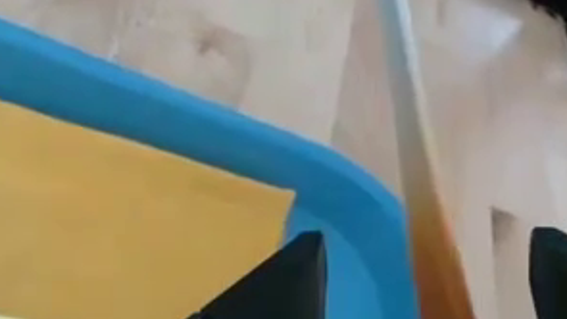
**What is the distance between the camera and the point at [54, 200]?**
22.6 cm

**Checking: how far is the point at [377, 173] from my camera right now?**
30.4 cm

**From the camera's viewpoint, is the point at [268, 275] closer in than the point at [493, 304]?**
yes

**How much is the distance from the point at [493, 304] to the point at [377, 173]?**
8.2 cm

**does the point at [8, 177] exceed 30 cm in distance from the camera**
no

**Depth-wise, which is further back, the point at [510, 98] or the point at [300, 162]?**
the point at [510, 98]

